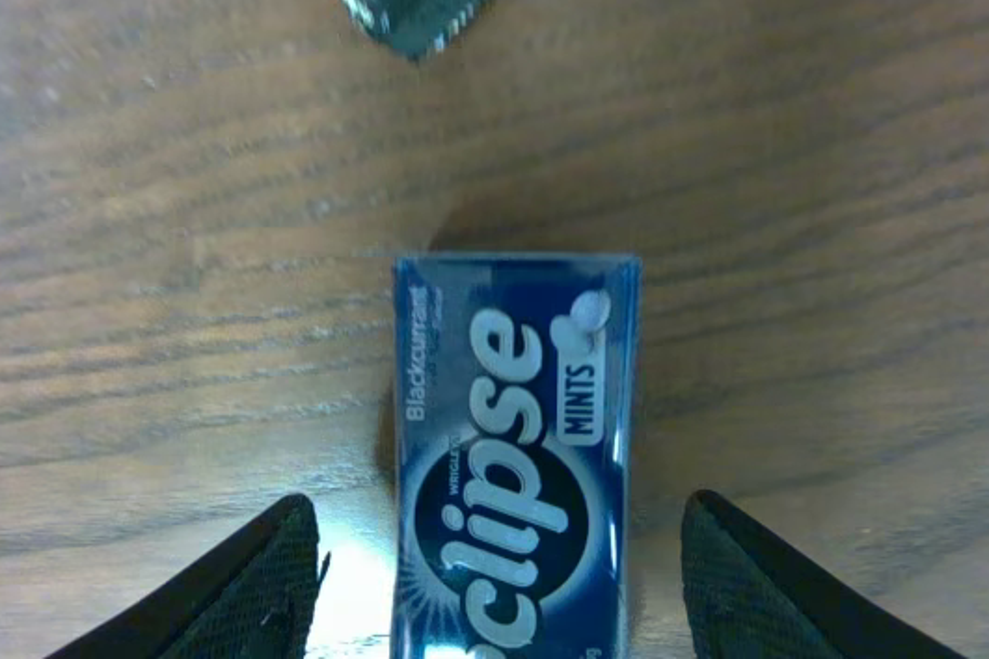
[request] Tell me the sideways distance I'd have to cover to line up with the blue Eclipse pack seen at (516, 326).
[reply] 0.004 m right.
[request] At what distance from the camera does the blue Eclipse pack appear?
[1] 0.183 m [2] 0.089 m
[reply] 2
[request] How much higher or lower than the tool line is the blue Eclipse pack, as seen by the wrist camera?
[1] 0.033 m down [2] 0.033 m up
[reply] 2
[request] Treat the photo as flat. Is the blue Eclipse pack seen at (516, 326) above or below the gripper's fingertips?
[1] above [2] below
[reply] 1
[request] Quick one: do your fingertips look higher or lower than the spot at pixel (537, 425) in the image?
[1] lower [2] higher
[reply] 1
